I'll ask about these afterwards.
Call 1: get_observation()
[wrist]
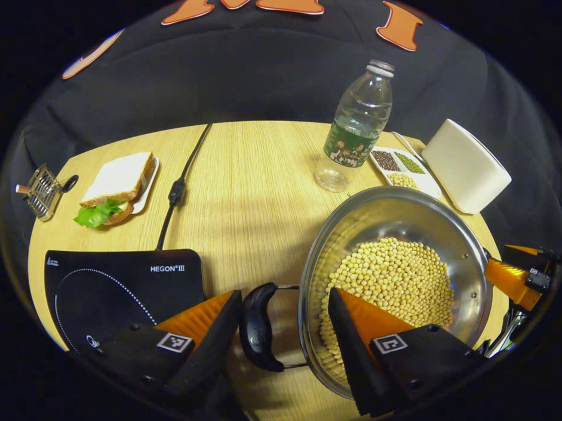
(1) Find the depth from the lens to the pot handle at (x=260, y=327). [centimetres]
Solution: That's 10.9 cm.
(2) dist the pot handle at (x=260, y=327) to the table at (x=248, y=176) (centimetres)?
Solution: I'd say 22.9 cm.
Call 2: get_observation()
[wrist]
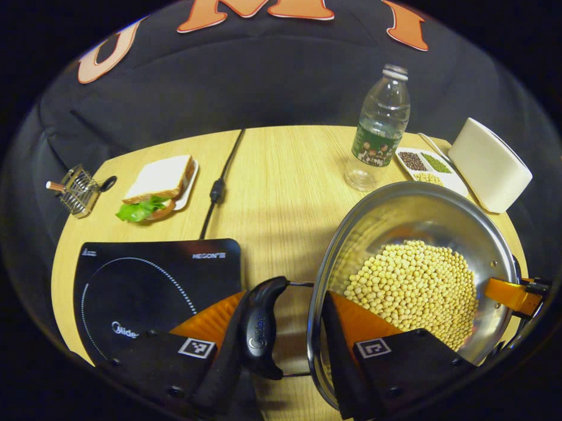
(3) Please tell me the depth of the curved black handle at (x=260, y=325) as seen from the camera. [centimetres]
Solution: I'd say 9.4 cm.
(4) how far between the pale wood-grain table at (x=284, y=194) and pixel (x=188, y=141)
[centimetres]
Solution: I'd say 32.0 cm.
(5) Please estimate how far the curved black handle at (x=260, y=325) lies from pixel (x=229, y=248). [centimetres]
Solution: Straight line: 9.5 cm.
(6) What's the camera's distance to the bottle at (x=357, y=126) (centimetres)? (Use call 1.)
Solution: 19.2 cm or so.
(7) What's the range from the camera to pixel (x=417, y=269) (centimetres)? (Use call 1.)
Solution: Close to 19.0 cm.
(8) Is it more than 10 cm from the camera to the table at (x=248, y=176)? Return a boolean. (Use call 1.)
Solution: True
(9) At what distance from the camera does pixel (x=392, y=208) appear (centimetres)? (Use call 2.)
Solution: Somewhere near 16.5 cm.
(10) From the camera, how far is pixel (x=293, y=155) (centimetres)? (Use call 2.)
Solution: Roughly 32.7 cm.
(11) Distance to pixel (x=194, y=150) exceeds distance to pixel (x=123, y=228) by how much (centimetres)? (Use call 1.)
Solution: It's 9.5 cm deeper.
